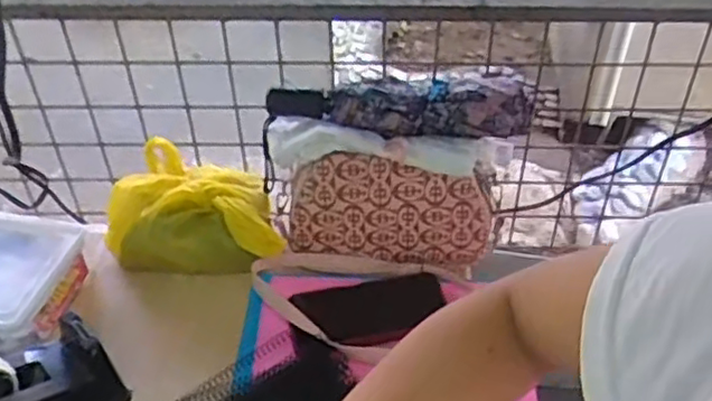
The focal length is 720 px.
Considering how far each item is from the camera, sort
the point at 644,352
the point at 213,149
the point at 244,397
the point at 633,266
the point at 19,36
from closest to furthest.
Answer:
1. the point at 644,352
2. the point at 633,266
3. the point at 244,397
4. the point at 19,36
5. the point at 213,149

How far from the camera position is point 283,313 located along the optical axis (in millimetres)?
760

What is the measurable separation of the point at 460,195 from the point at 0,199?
1.911ft

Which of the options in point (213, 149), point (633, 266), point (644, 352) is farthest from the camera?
point (213, 149)

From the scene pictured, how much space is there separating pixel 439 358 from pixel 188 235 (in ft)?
1.485

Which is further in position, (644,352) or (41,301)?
(41,301)

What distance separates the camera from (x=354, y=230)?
80.9cm

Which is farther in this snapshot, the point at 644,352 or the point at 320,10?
the point at 320,10

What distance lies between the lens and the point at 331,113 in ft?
2.508

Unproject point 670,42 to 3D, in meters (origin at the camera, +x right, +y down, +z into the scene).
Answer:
(0.348, -0.176, 0.798)

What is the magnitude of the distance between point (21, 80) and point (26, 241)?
0.596 ft

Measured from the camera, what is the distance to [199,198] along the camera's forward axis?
796 millimetres

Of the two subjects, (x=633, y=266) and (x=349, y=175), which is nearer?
(x=633, y=266)

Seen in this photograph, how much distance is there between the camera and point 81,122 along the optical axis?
0.851 metres

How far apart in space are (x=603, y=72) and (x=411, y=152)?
252 mm

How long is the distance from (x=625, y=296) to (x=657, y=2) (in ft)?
1.838

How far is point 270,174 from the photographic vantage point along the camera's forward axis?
86.6cm

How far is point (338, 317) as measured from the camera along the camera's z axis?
2.652ft

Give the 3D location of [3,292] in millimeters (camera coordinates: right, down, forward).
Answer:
(-377, 99, 770)

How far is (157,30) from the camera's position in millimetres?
758

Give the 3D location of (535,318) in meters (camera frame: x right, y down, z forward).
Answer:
(0.107, 0.070, 0.429)

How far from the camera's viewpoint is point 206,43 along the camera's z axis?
0.775 metres

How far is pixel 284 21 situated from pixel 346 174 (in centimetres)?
17.1
